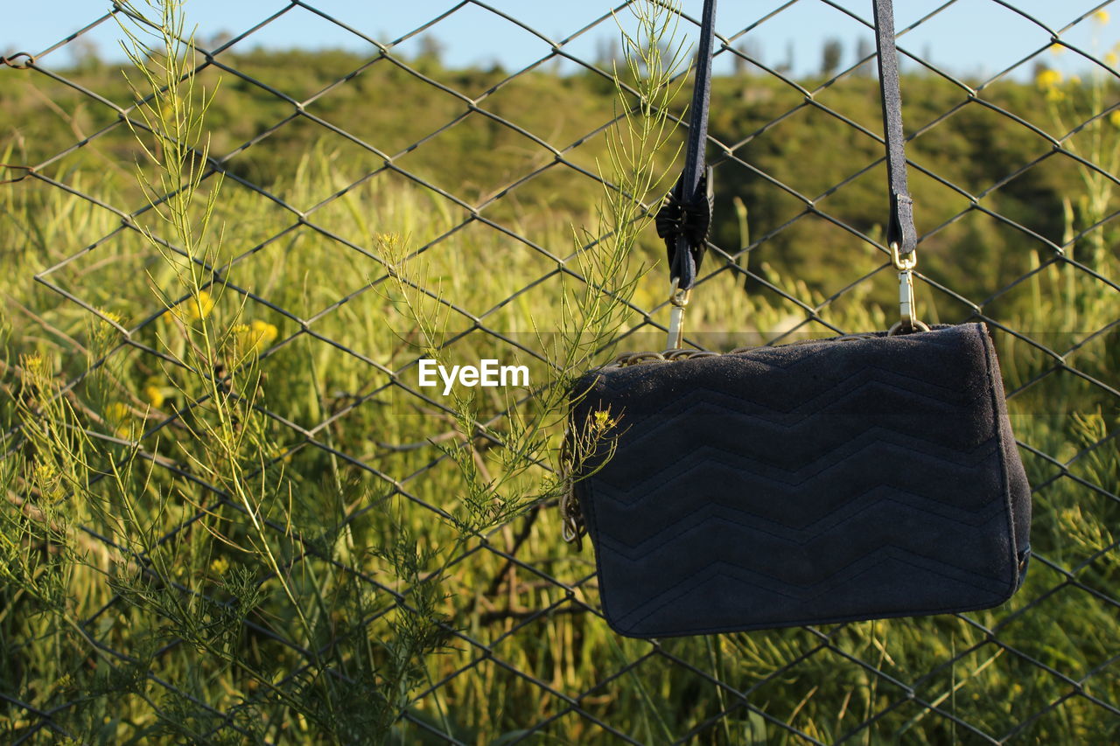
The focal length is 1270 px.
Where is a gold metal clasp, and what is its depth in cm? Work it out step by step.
Position in the image: (906, 292)
Endpoints: (897, 242), (908, 333)
Span in pixels = sqrt((908 - 897)^2 + (333 - 242)^2) = 92 px
True span: about 4.7 cm
Distance from the camera = focal length * true span / span in pixels = 1270 * 4.7 / 92 = 64.9 cm
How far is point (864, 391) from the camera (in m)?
0.627
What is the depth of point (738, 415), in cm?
63.7
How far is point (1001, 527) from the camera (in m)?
0.632
